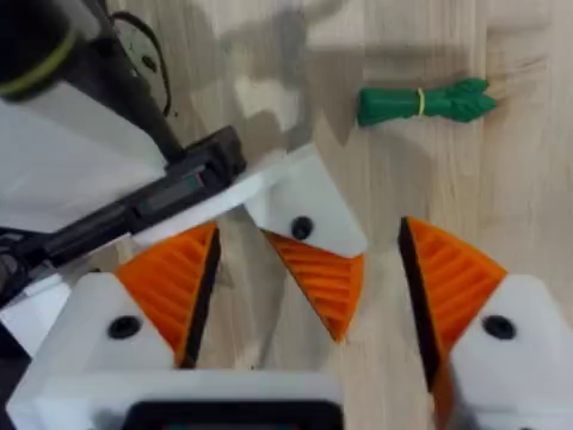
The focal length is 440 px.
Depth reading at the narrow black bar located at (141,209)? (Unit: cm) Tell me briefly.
18.5 centimeters.
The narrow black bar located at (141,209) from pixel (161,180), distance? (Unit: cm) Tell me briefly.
I'd say 1.5 centimeters.
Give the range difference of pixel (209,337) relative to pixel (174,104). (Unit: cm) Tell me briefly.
It's 6.5 centimeters deeper.
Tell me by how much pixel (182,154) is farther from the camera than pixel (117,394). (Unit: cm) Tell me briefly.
Depth difference is 10.1 centimeters.
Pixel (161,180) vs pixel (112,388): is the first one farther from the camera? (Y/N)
Y
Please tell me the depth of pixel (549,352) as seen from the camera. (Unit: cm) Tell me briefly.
It's 10.6 centimeters away.
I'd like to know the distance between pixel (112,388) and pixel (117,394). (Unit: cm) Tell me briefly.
I get 0.2 centimeters.
